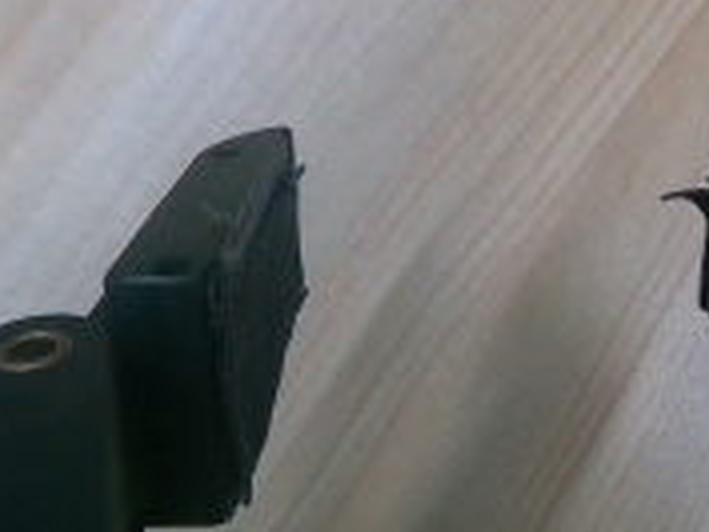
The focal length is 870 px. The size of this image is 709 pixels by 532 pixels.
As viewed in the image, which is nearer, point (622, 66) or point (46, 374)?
point (46, 374)

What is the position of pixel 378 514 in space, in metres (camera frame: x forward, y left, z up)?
(0.119, -0.004, -0.033)

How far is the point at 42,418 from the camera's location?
0.221 feet

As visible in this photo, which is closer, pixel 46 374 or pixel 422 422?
pixel 46 374

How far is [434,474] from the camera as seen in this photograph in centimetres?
11.9

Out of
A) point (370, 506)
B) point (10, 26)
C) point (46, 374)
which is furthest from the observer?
point (10, 26)

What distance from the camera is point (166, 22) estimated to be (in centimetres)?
14.0

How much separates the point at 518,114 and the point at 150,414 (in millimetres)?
77

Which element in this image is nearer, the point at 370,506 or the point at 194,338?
the point at 194,338

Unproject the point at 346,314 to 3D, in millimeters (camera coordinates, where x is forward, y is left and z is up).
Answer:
(126, 1, -7)

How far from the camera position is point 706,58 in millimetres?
133

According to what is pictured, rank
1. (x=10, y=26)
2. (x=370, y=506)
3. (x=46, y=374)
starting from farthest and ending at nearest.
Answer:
1. (x=10, y=26)
2. (x=370, y=506)
3. (x=46, y=374)

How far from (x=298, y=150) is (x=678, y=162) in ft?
0.191

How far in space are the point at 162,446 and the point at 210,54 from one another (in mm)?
76

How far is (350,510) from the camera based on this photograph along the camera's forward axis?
11.9 centimetres

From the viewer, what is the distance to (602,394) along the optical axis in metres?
0.120

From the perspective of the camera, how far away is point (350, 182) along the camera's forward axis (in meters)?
0.131

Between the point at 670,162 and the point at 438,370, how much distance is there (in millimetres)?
48

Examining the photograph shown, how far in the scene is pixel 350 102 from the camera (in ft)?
0.440

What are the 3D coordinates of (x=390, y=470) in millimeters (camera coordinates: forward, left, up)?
(120, -5, -28)

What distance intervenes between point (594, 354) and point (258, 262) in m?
0.057

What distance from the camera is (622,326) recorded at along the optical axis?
0.123 metres

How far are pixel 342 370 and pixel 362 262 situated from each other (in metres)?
0.016
